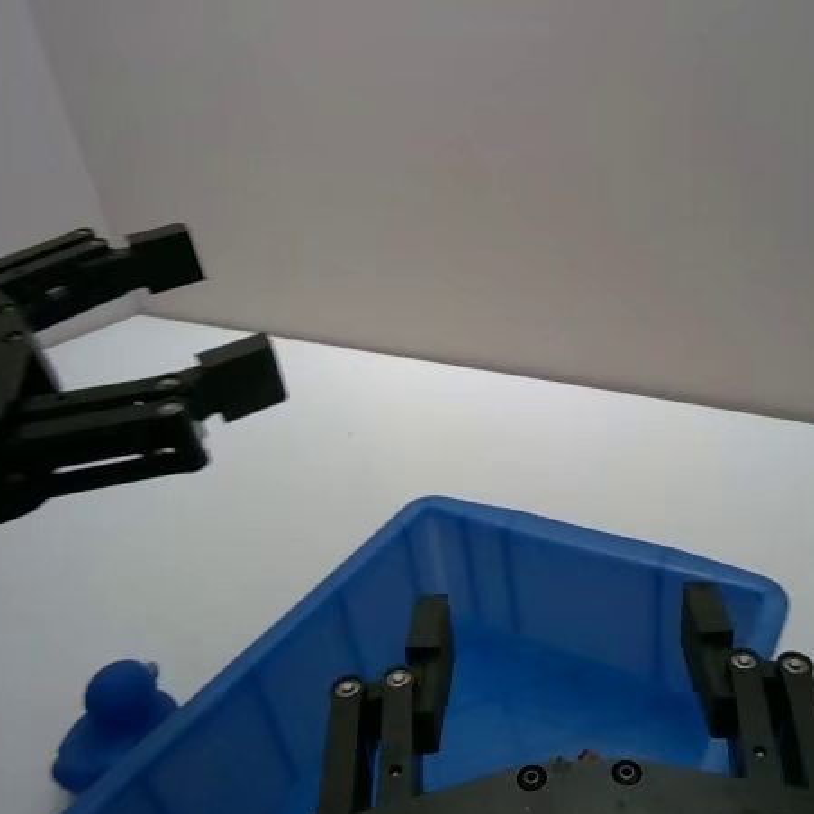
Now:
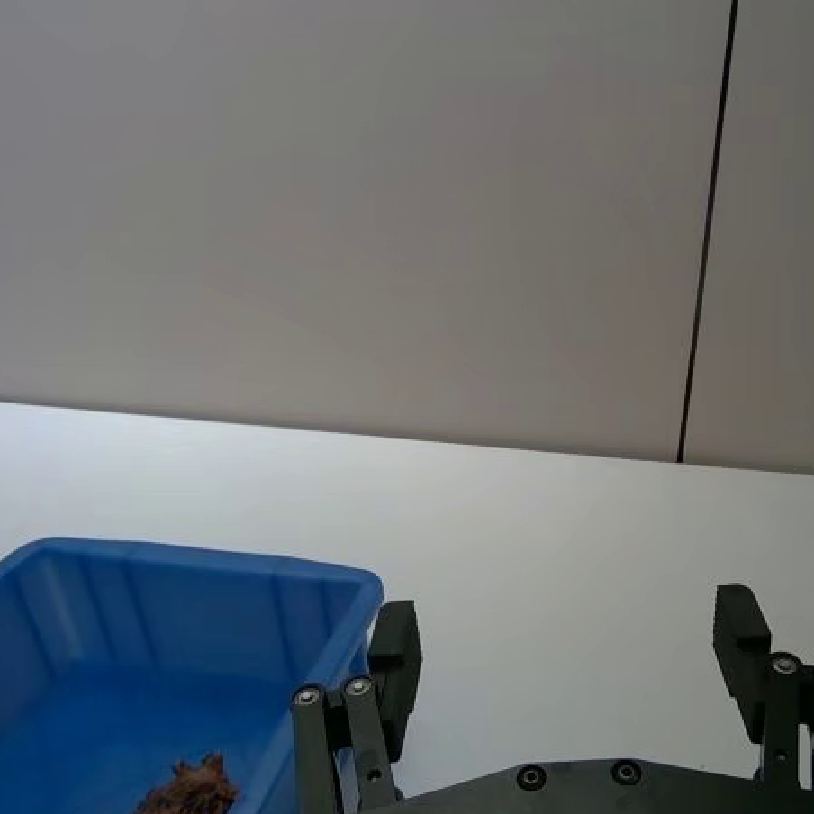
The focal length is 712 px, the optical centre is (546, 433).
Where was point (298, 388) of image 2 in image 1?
[633, 352]
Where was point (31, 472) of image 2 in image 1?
[391, 422]
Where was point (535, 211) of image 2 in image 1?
out of view
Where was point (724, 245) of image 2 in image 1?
out of view
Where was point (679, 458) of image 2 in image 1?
out of view
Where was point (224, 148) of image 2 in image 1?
[585, 97]
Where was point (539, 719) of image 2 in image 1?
out of view
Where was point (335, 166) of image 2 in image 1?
[704, 108]
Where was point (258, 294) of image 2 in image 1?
[603, 252]
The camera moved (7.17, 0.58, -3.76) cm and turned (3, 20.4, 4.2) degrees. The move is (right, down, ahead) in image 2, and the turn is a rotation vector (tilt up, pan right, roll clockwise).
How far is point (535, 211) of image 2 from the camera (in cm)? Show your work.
Same point in image 1: out of view, so can't triangulate
Estimated depth ≈ 50.2 cm
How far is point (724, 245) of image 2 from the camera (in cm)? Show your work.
Same point in image 1: out of view, so can't triangulate
Estimated depth ≈ 49.3 cm
